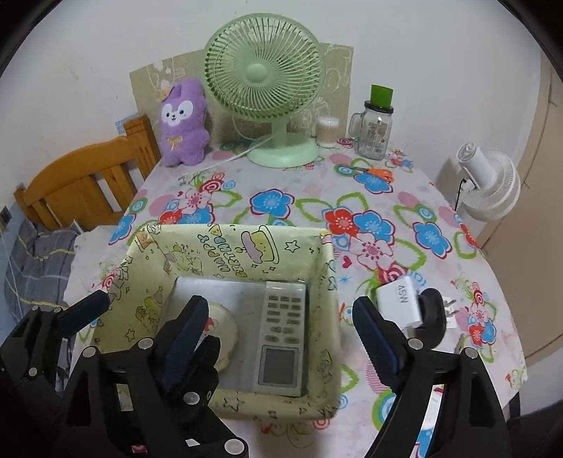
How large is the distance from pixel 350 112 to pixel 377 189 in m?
0.286

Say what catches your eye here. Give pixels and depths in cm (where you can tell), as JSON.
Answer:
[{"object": "tablecloth", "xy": [317, 197], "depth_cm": 37.5}, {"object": "purple plush", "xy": [183, 123], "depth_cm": 41.2}, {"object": "remote", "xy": [282, 335], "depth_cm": 19.4}, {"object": "green fan", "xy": [264, 74], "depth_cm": 26.5}, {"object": "glass jar", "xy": [375, 127]}, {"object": "white fan", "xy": [493, 176]}]

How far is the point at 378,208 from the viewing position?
35.4 centimetres

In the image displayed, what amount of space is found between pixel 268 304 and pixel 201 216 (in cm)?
21.4

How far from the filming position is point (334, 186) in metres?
0.398

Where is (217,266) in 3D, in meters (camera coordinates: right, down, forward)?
(-0.068, 0.028, 0.228)

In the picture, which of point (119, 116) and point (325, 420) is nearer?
point (325, 420)

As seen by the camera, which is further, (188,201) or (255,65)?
(188,201)

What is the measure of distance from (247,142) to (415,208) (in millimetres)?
442

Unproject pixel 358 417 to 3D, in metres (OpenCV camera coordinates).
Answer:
(0.079, 0.177, 0.153)

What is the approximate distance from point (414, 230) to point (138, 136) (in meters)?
0.687

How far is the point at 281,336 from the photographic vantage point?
192 millimetres

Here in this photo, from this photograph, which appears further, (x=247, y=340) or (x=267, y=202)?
(x=267, y=202)

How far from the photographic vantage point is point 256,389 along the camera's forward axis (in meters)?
0.159

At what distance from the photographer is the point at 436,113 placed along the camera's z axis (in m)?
0.480

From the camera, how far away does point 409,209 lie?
0.351m

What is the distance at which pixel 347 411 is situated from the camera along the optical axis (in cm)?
16.0

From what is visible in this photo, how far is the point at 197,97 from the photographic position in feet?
1.320
